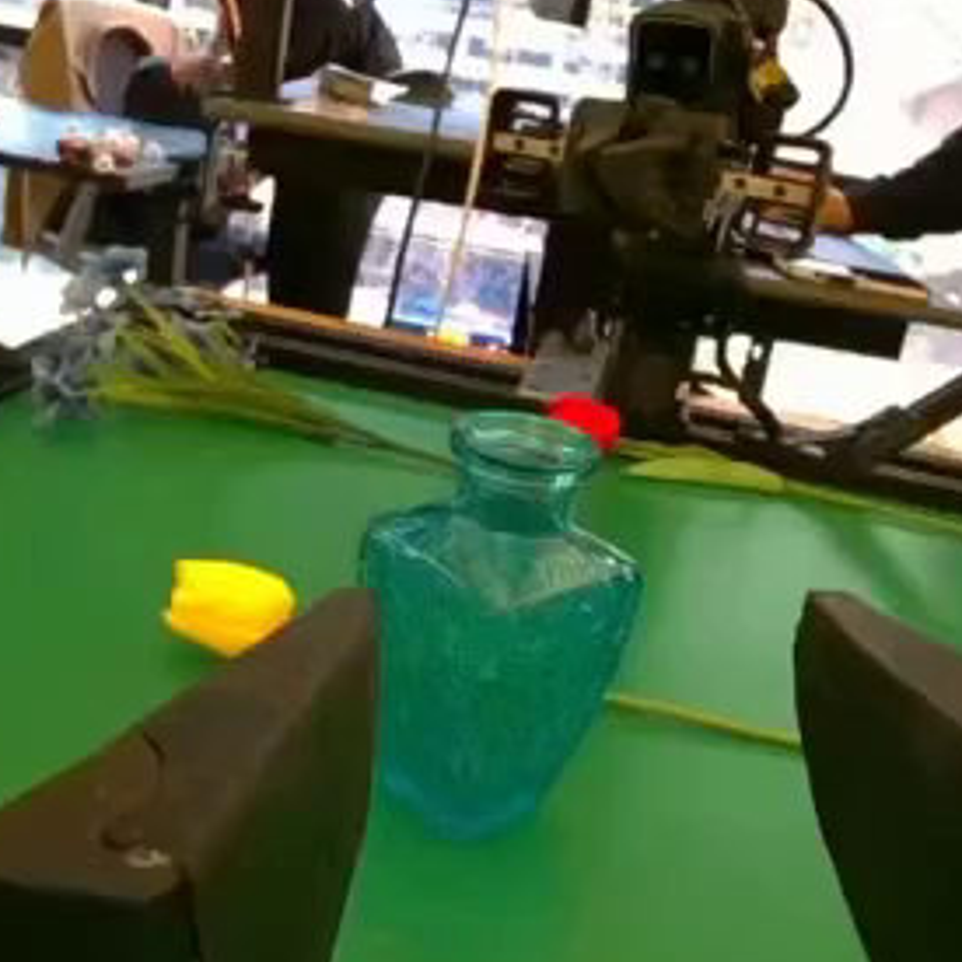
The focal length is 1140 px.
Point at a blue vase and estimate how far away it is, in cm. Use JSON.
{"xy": [505, 592], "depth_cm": 32.6}
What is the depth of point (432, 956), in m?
0.318
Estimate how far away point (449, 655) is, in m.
0.333
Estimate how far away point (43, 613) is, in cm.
45.0
